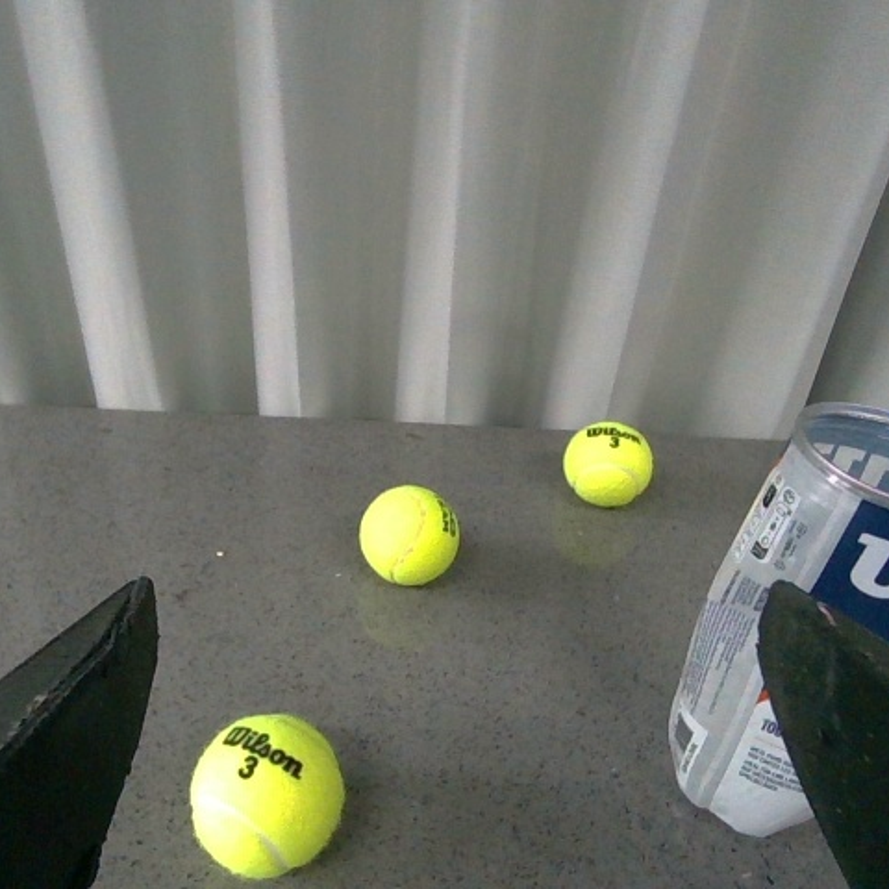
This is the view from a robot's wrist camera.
| pre-approach end effector alignment for the tennis ball | 6 cm left and 21 cm down |
| remaining stroke from the jaw tips to the tennis ball | 12 cm |
| gripper tip distance to the can | 28 cm |
